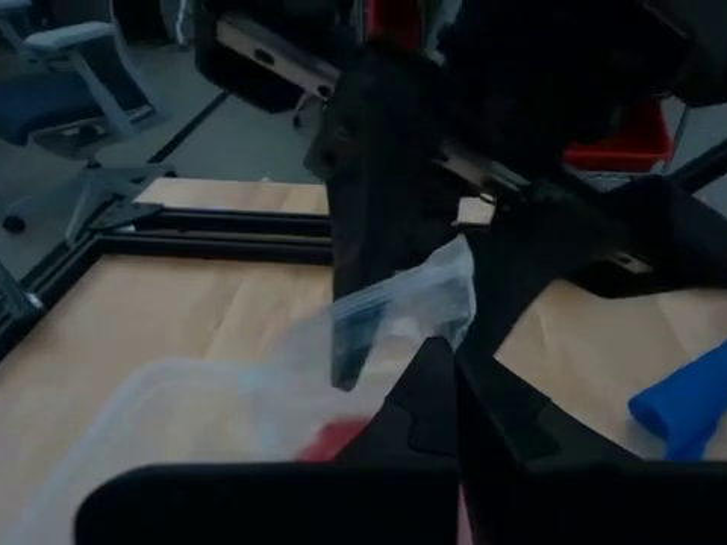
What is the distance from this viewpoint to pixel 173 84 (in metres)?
3.572

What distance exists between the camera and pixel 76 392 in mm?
420

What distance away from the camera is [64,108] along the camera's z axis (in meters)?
1.730

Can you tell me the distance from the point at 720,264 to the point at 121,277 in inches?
21.16

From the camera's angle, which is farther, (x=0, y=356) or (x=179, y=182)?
(x=179, y=182)

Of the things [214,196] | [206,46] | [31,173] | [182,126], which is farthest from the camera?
[182,126]

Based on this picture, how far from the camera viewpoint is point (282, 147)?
2.749 m

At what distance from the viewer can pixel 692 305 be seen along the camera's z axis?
18.63 inches

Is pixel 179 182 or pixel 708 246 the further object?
pixel 179 182

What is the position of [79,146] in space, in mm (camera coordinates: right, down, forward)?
(-1005, -450, 1840)

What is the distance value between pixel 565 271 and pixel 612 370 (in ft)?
1.034

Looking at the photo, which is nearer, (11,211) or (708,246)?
(708,246)

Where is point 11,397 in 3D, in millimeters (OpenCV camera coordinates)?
(-282, 101, 419)

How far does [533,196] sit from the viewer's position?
0.518ft

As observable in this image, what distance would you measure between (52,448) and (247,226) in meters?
0.293

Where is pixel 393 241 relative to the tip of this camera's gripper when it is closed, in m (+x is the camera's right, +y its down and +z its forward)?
(-0.012, -0.029, 0.034)

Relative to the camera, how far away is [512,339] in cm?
44.7

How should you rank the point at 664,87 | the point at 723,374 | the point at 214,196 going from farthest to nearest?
the point at 214,196, the point at 723,374, the point at 664,87

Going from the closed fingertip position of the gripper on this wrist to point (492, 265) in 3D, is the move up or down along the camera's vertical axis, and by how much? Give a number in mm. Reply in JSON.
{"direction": "up", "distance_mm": 22}

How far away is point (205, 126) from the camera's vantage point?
3009 millimetres

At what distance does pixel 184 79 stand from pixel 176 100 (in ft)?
1.578

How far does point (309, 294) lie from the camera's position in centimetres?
50.8

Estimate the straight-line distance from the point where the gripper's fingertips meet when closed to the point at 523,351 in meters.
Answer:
0.353

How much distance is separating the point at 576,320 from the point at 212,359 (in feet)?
1.122

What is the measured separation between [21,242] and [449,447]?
2.396m

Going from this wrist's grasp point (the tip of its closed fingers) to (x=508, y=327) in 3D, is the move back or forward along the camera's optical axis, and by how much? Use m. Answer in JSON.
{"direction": "forward", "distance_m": 0.040}

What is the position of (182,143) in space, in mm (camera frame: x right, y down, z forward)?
(-994, -716, 2819)
